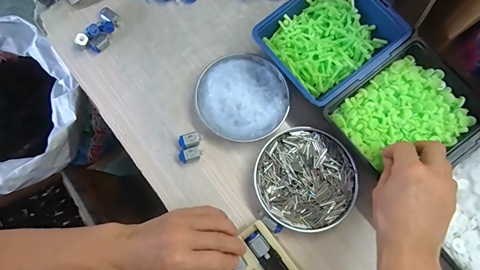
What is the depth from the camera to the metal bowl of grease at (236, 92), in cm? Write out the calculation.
Edges: (194, 97), (289, 97)
Actual size across the view ~ 13.7 cm
Size in the image = 289 - 194 = 95 px
Focal length ~ 280 px
Depth = focal length * actual size / size in the image = 280 * 13.7 / 95 = 40.4 cm
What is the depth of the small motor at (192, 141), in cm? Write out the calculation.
Edges: (178, 143), (202, 136)
Actual size across the view ~ 3.5 cm
Size in the image = sqrt((202 - 178)**2 + (143 - 136)**2) = 25 px
Depth = focal length * actual size / size in the image = 280 * 3.5 / 25 = 39.2 cm
